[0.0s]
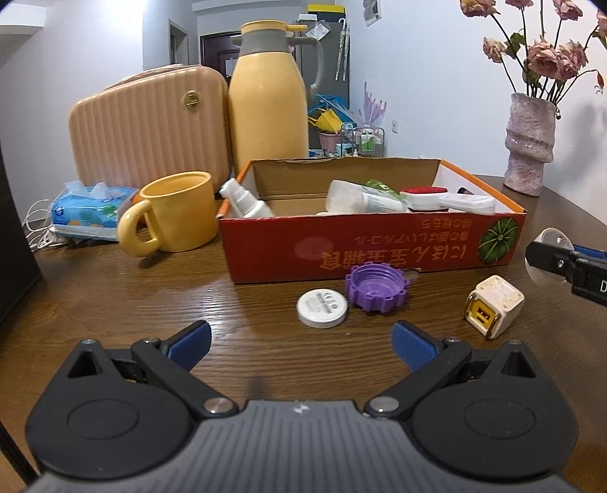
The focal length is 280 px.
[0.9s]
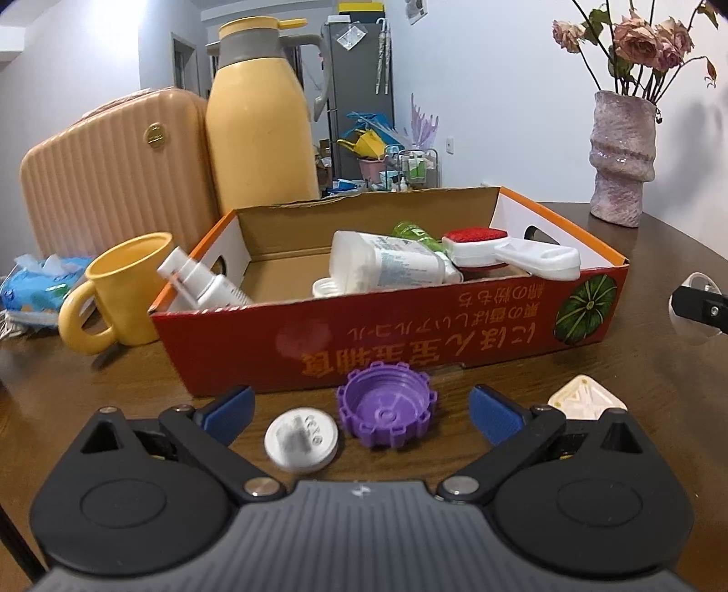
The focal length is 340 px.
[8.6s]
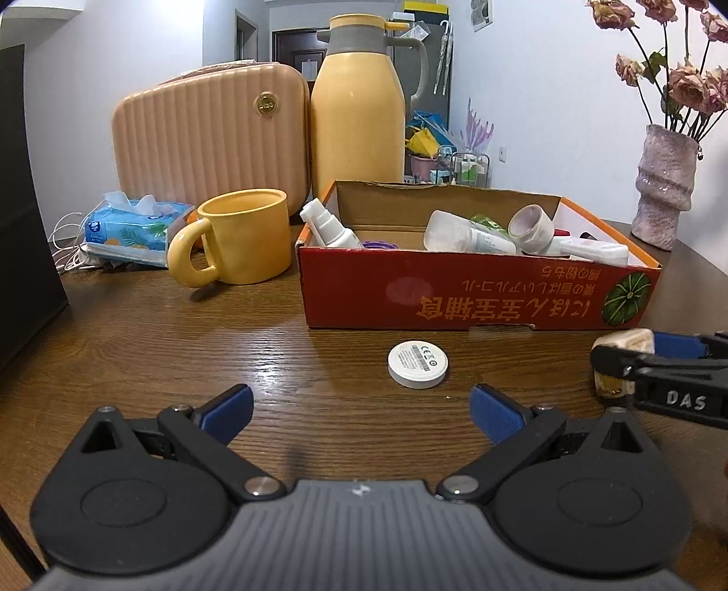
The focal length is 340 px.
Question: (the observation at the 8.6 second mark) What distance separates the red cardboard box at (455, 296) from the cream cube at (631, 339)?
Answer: Looks like 0.132 meters.

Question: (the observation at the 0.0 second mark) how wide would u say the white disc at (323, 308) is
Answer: I'd estimate 0.041 meters.

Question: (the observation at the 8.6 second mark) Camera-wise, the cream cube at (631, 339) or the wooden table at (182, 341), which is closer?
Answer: The nearer one is the cream cube.

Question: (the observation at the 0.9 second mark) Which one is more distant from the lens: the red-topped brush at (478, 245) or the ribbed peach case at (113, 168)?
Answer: Farther: the ribbed peach case

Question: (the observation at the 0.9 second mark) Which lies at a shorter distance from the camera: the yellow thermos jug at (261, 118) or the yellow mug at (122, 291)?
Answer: It's the yellow mug.

